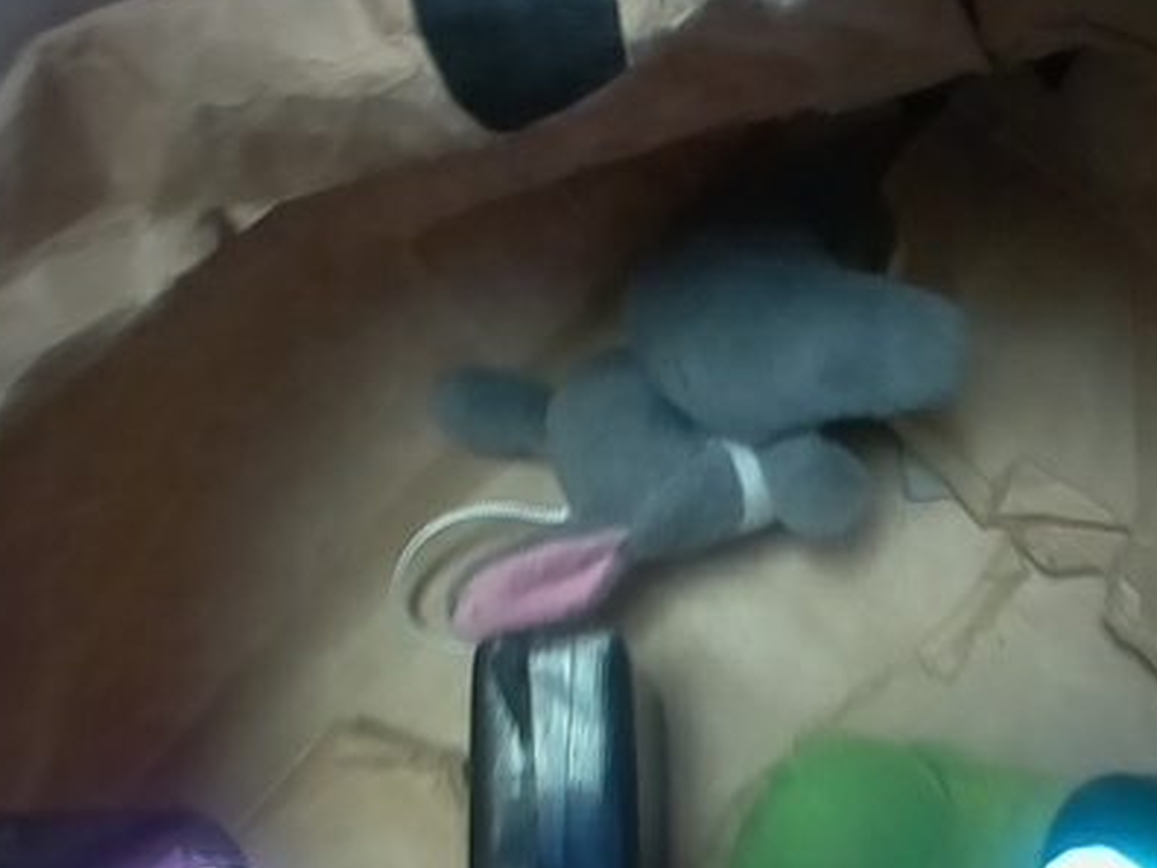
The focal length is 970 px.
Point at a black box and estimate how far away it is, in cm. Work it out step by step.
Location: (559, 811)
Opposite edges: (468, 812), (638, 812)
Apparent size = 638 - 468 = 170 px
Real size ≈ 2.3 cm
Distance = focal length × real size / apparent size = 970 × 2.3 / 170 = 13.1 cm
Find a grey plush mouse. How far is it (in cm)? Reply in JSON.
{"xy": [720, 407], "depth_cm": 13.7}
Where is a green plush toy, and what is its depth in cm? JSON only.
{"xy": [880, 857], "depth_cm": 13.1}
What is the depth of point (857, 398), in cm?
12.5
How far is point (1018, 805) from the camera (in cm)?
15.1
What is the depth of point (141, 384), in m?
0.127
